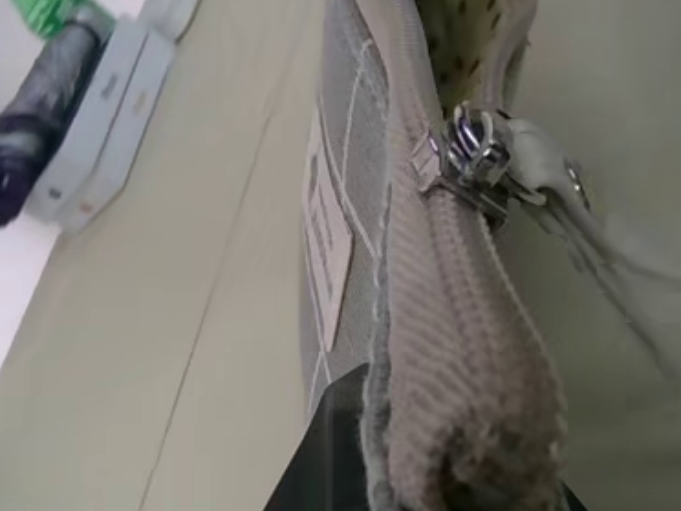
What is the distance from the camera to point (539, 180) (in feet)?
0.250

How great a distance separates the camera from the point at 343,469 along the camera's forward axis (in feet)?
0.220

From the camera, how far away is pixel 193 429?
0.272 m

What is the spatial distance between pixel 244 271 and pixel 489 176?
237 millimetres

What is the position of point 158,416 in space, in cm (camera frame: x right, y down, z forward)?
(-7.8, 6.9, 30.3)

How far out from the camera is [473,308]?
60mm

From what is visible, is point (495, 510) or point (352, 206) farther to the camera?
point (352, 206)

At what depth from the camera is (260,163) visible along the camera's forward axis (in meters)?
0.346

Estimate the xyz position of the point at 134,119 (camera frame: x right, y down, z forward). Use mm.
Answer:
(-160, -104, 574)

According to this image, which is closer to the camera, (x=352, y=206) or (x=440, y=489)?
(x=440, y=489)

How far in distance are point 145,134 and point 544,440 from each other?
557mm

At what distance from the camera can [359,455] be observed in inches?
2.67

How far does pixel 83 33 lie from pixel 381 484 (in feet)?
2.101

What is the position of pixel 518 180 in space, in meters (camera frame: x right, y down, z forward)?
(0.018, -0.007, 0.075)

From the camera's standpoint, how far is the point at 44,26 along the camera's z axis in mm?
655

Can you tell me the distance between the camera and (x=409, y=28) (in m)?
0.104

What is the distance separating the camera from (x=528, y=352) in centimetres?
5.8

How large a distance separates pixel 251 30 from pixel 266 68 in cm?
7.5

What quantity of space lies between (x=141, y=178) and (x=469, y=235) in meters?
0.479
